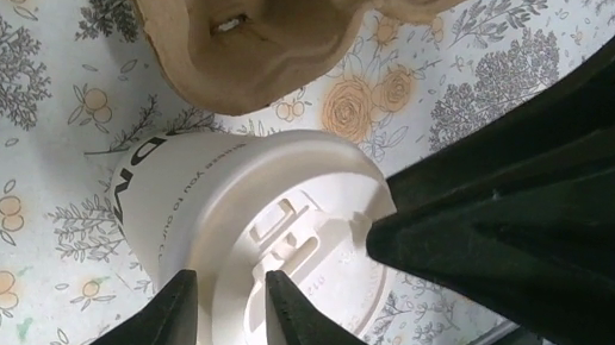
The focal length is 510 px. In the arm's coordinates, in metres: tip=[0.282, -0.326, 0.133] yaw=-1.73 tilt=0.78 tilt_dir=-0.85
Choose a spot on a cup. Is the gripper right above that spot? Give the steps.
Cup: pixel (243, 206)
Going straight down, the gripper lands at: (232, 272)
Gap right in the picture ≈ 0.005 m
Gap up in the picture ≈ 0.019 m
Picture right, in the arm's axes = (cos(yaw), sin(yaw)) = (cos(-1.73), sin(-1.73)) = (-0.159, -0.987)
Picture up, in the arm's axes = (-sin(yaw), cos(yaw)) = (0.987, -0.159)
Move = gap right × picture right + gap up × picture up = 0.005 × (-0.159, -0.987) + 0.019 × (0.987, -0.159) = (0.018, -0.008) m
Target = tip + move = (0.282, -0.326) + (0.018, -0.008) = (0.300, -0.334) m
Distance to move = √(0.018² + (-0.008)²) = 0.01970 m
Lined up (within 0.02 m)? 0.01970 < 0.02, so yes
